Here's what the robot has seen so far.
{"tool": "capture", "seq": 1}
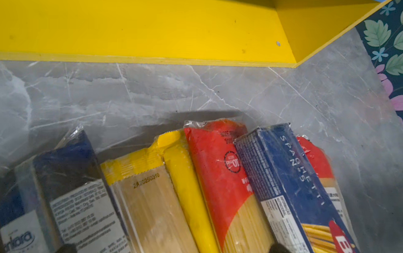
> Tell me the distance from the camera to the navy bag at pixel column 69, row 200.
13.5 cm
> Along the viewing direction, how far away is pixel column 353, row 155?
40.9 cm
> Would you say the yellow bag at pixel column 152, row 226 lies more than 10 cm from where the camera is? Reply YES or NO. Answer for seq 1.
YES
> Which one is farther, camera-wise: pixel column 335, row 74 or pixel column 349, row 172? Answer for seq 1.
pixel column 335, row 74
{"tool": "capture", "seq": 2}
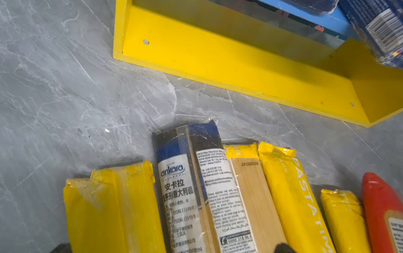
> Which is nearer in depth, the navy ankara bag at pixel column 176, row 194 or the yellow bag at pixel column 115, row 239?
the yellow bag
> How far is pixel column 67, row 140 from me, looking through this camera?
21.2 cm
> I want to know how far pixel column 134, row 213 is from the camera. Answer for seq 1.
16.7 cm
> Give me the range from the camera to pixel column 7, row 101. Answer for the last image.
20.4 cm
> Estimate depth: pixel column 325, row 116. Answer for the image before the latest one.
40.8 cm
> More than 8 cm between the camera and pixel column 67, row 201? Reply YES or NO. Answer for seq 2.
YES
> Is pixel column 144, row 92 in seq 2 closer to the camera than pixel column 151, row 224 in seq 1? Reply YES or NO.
NO
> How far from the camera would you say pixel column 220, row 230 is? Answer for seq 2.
19.7 cm
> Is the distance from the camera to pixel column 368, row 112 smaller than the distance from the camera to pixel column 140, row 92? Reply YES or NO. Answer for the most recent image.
NO
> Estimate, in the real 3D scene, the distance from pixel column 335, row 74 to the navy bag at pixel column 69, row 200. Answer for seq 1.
52.6 cm
